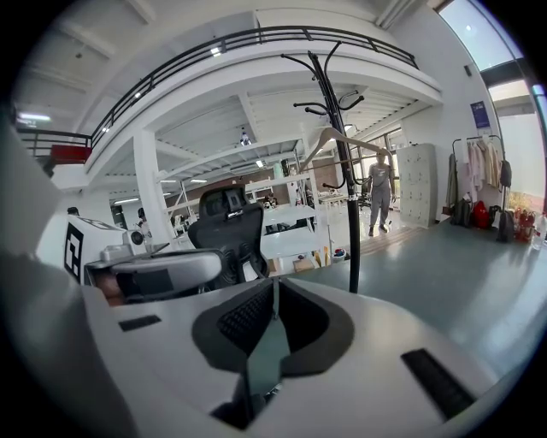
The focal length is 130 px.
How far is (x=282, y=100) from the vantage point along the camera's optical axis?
188.0 cm

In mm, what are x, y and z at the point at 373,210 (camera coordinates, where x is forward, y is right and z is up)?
(2439, 2197, 113)

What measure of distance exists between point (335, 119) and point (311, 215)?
106.3 centimetres

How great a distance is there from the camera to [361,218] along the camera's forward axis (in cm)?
351.7

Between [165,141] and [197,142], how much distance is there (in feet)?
2.604

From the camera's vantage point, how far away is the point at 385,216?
2.386 meters

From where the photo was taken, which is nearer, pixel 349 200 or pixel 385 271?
pixel 349 200

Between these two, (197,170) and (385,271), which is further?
(197,170)

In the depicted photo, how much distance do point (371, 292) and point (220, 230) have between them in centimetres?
145.0

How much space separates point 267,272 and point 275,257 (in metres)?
0.533

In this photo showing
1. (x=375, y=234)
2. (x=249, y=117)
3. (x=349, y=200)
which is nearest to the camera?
(x=349, y=200)

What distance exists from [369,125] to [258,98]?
3.828 m

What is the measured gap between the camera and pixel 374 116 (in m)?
2.539

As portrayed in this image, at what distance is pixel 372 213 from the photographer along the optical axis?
249.3 centimetres

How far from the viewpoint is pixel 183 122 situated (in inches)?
68.53

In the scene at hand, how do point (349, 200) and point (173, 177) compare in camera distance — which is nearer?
point (349, 200)

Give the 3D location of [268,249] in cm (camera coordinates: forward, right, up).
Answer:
(169.6, -7.6, -44.8)

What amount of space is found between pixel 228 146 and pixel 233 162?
215.9cm

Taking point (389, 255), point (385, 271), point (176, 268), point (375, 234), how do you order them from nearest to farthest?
point (176, 268) < point (385, 271) < point (389, 255) < point (375, 234)

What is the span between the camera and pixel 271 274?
180.4 cm

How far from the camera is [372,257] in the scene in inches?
60.04

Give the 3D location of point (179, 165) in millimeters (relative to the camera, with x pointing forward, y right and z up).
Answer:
(3430, -3054, 1617)

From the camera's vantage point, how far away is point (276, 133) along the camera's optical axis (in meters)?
3.258
